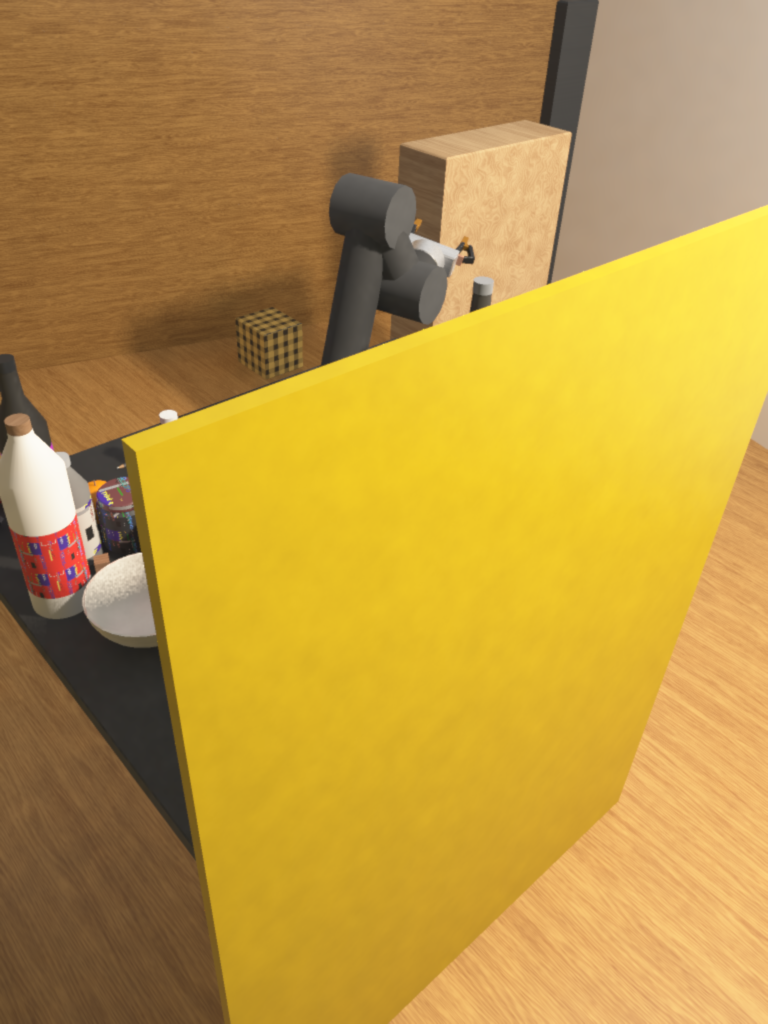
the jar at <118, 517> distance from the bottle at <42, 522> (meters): 0.18
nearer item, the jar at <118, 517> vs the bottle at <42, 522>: bottle
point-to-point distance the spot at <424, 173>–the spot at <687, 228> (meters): 1.98
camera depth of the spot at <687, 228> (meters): 3.50
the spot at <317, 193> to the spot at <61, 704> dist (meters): 2.57
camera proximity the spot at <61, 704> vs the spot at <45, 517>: spot at <45, 517>
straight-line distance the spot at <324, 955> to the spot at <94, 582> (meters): 0.65
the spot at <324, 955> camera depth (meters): 1.24
